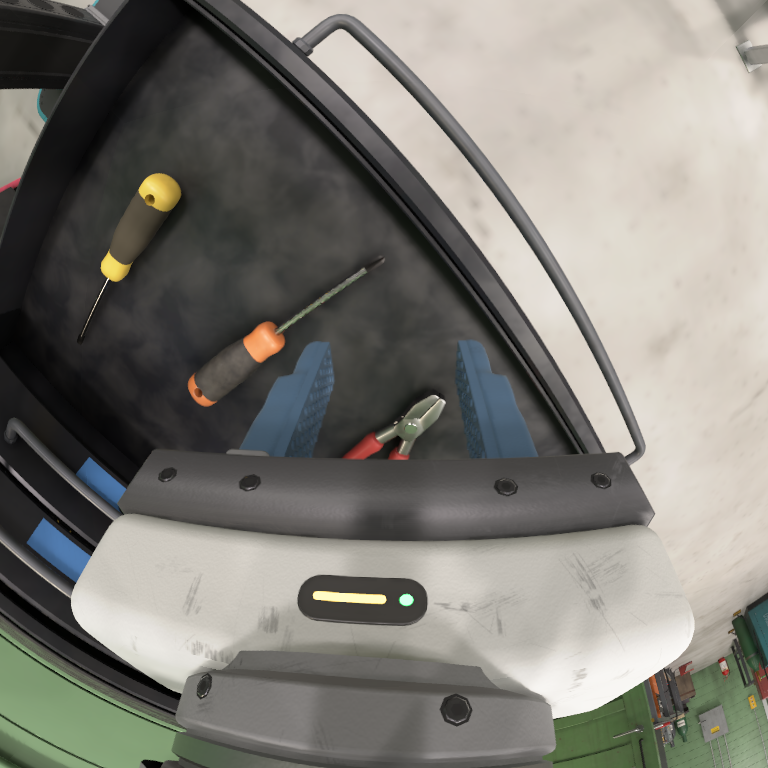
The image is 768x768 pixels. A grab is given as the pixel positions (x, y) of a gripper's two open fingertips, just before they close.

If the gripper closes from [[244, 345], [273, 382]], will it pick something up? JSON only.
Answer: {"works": false, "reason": "finger_hits_object"}

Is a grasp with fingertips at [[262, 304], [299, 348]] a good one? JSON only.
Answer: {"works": true}

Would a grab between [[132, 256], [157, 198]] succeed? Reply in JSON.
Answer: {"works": false, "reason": "too_narrow"}

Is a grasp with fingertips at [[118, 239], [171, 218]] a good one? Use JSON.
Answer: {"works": false, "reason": "finger_hits_object"}

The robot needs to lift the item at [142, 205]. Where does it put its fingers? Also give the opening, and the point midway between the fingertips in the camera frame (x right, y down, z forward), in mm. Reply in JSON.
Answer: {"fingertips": [[124, 204], [164, 252]], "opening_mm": 58, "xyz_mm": [-194, -126, 252]}

